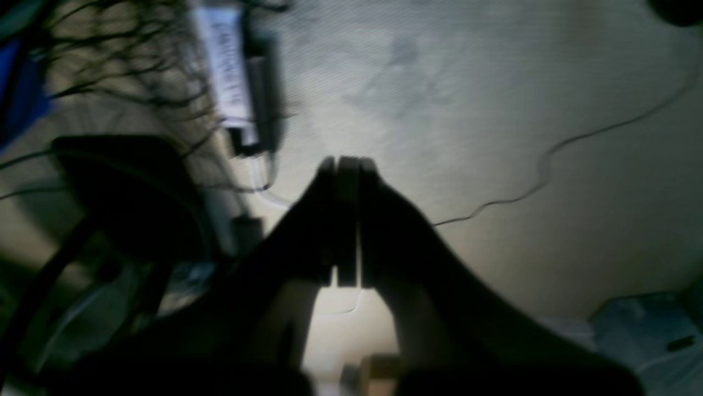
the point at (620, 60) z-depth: 475 millimetres
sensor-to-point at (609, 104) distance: 521 millimetres
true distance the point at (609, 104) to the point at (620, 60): 76 millimetres
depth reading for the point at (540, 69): 481 millimetres
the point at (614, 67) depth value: 482 millimetres
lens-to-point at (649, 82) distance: 497 millimetres
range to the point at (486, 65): 473 millimetres
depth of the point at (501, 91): 500 millimetres
